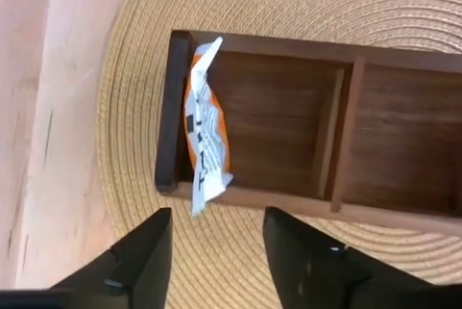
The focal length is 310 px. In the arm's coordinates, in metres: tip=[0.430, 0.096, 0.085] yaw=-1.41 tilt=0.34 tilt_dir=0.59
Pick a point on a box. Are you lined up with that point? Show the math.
Box: pixel (322, 125)
Going straight down, the gripper lands at: (229, 206)
Error right in the image ≈ 0.049 m
Error up in the image ≈ 0.042 m
Image right, in the arm's axes = (cos(yaw), sin(yaw)) = (cos(-1.41), sin(-1.41)) = (0.160, -0.987)
Image up, in the arm's axes = (-sin(yaw), cos(yaw)) = (0.987, 0.160)
Move = error right × image right + error up × image up = 0.049 × (0.160, -0.987) + 0.042 × (0.987, 0.160) = (0.049, -0.042) m
Goal = tip + move = (0.430, 0.096) + (0.049, -0.042) = (0.479, 0.054) m
Length of the move = √(0.049² + (-0.042)²) = 0.065 m
Lined up (within 0.02 m)? 0.065 ≥ 0.02, so no
